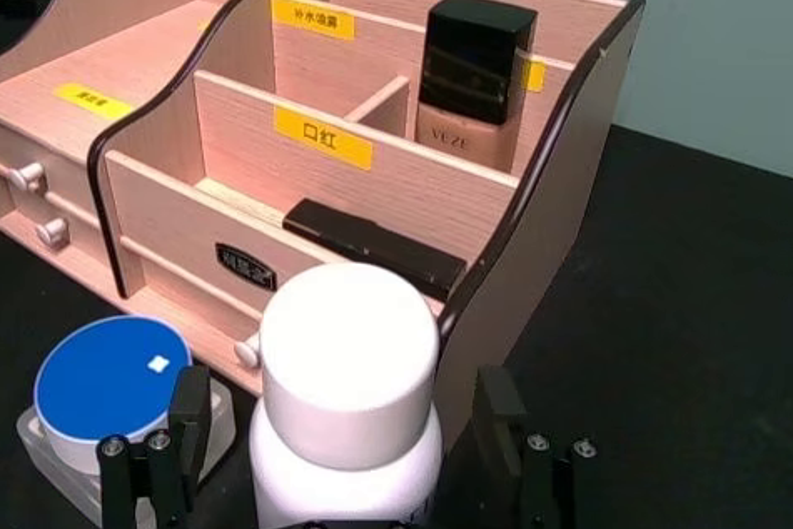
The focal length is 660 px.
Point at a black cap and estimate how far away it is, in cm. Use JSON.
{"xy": [474, 35], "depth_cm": 24.6}
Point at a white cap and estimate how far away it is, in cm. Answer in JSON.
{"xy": [348, 331], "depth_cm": 14.3}
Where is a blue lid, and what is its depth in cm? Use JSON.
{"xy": [107, 381], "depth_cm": 22.6}
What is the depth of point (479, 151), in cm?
26.9
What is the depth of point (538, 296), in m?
0.312
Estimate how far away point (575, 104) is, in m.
0.229
